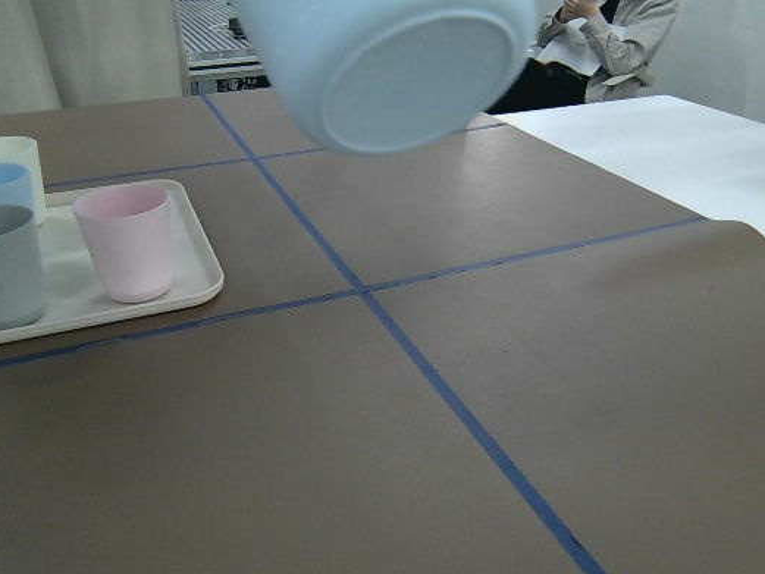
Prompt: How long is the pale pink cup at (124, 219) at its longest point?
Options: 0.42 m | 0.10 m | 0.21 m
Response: 0.10 m

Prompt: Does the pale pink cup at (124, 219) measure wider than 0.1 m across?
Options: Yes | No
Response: No

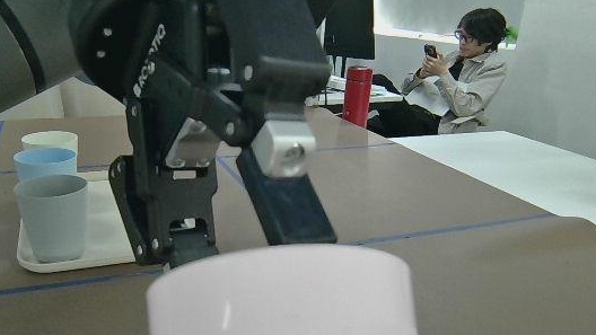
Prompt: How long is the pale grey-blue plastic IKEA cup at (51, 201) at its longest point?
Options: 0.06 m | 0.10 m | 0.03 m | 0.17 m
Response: 0.10 m

